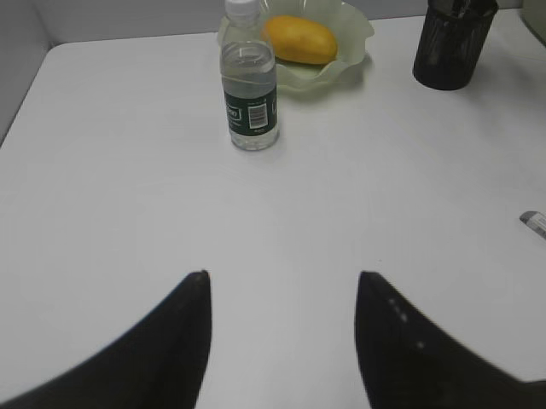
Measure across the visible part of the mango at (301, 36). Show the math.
Real span ≈ 5.9 cm
Opposite edges: (297, 61), (304, 19)
Apparent span = sqrt((304 - 297)^2 + (61 - 19)^2) = 43 px
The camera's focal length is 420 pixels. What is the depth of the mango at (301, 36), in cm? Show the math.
Depth = focal length * real span / apparent span = 420 * 5.9 / 43 = 57.6 cm
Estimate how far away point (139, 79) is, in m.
0.607
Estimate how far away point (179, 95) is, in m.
0.580
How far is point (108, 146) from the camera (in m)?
0.514
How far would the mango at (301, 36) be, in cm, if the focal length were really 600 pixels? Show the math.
Depth = focal length * real span / apparent span = 600 * 5.9 / 43 = 82.3 cm
